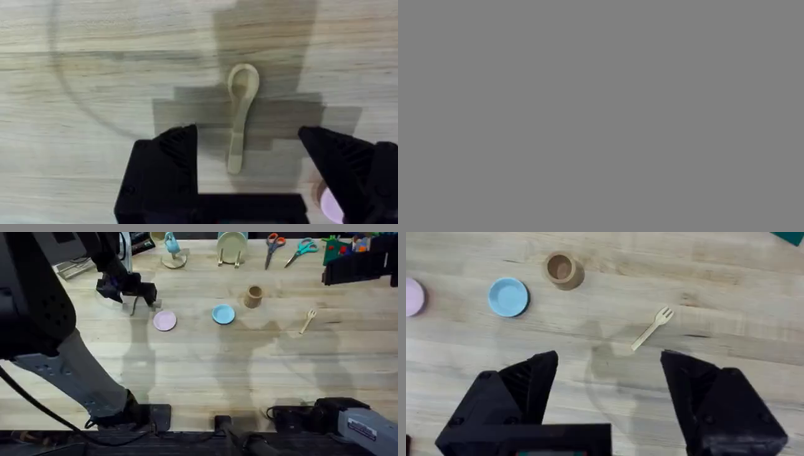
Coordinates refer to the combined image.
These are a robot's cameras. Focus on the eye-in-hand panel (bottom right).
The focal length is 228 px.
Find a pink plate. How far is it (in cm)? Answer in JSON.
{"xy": [411, 296], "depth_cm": 45.3}
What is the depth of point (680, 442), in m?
0.47
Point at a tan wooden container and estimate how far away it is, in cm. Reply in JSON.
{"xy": [560, 269], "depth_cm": 43.3}
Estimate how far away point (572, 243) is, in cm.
46.0
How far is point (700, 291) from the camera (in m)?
0.46
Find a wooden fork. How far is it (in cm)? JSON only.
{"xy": [654, 328], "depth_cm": 45.7}
